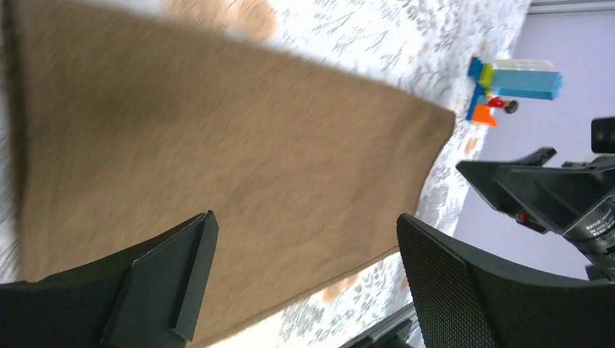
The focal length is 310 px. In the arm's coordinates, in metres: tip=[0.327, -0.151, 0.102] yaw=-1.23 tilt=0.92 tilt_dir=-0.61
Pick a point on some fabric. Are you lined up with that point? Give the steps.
Fabric: pixel (184, 122)
Spot straight below the gripper: (204, 169)
Offset right in the image ≈ -0.009 m
Offset up in the image ≈ 0.033 m
Image right, in the arm's axes = (cos(yaw), sin(yaw)) = (cos(-1.23), sin(-1.23)) = (0.334, -0.942)
Image up, in the arm's axes = (-sin(yaw), cos(yaw)) = (0.942, 0.334)
Move = offset right × image right + offset up × image up = -0.009 × (0.334, -0.942) + 0.033 × (0.942, 0.334) = (0.028, 0.019) m
Target = tip + move = (0.327, -0.151) + (0.028, 0.019) = (0.355, -0.132) m
Length of the move = √(0.028² + 0.019²) = 0.034 m
Lined up (within 0.02 m)? 0.034 ≥ 0.02, so no
